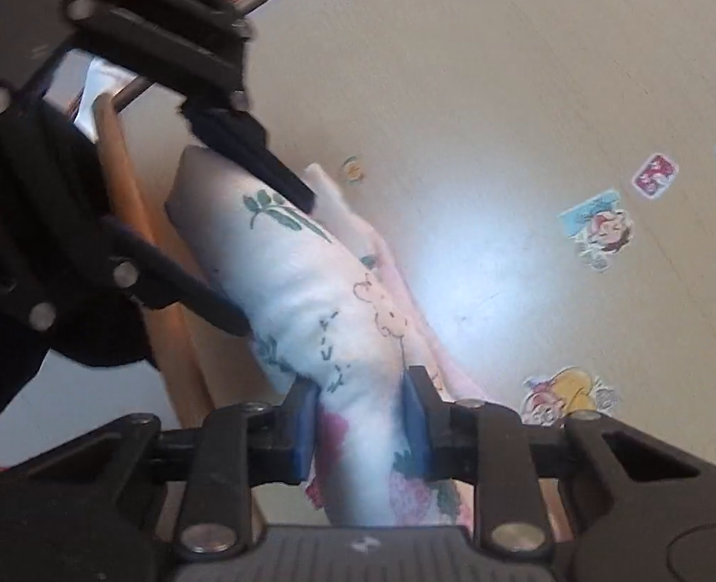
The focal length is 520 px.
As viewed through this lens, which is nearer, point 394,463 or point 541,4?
point 394,463

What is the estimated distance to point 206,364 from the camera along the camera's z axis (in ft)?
0.863

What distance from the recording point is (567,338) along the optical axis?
0.213 metres

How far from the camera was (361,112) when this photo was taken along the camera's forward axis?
0.276m

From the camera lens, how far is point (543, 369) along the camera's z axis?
0.212m

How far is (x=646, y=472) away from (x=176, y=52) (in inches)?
6.86

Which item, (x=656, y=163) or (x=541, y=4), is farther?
(x=541, y=4)

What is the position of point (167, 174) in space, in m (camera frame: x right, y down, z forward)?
(-0.119, -0.071, 0.310)

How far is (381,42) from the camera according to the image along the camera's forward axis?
0.285m

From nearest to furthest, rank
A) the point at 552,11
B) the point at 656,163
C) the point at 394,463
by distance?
the point at 394,463
the point at 656,163
the point at 552,11

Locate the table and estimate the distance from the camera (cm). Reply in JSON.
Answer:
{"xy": [511, 64], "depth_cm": 25.5}

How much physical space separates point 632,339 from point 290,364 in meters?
0.147

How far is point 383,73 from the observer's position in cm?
27.8

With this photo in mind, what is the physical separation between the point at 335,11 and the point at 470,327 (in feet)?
0.712

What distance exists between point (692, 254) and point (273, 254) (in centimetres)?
18.1

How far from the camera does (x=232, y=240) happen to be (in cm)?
16.4

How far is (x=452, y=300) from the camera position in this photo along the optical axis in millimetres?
233

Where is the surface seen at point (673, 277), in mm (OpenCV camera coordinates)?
(138, -4, 203)
